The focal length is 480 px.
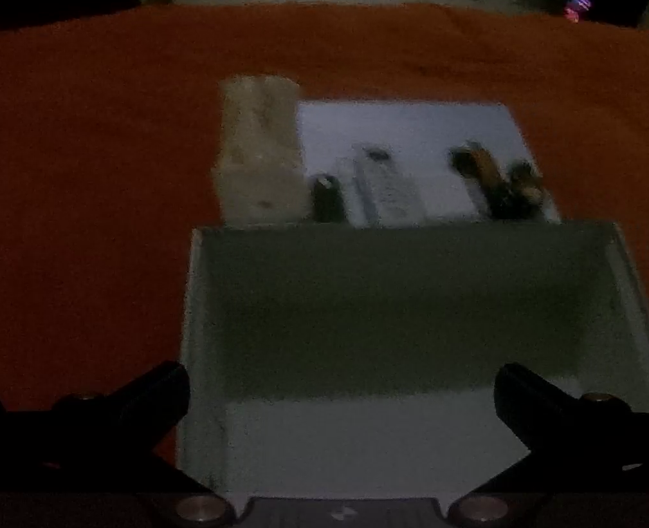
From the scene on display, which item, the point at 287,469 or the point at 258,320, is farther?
the point at 258,320

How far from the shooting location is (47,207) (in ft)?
1.724

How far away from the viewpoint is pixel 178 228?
1.659 feet

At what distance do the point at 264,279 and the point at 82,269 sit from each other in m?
0.225

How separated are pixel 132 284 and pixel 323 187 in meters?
0.218

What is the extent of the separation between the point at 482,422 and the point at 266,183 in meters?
0.283

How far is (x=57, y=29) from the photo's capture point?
765 millimetres

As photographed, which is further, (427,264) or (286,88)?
(286,88)

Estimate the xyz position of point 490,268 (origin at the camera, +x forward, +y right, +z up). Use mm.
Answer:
(401, 142, -4)

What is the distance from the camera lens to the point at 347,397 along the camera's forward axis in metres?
0.408

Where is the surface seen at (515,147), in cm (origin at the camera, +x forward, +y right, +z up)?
(53.7, 22.7, 13.9)

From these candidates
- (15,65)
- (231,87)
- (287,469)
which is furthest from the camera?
(15,65)

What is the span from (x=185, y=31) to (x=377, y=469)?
28.11 inches

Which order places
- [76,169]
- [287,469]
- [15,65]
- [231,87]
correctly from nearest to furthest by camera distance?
[287,469] < [231,87] < [76,169] < [15,65]

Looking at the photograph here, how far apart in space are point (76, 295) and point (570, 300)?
0.501 metres

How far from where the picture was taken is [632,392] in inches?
12.84

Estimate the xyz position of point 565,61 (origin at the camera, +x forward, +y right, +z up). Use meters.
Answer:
(0.696, 0.404, 0.342)

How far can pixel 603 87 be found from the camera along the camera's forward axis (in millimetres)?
663

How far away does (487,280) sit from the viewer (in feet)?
1.366

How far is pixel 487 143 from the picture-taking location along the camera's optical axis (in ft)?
1.764

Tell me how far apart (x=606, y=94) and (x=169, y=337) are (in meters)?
0.721

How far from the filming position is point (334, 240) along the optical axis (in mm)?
366
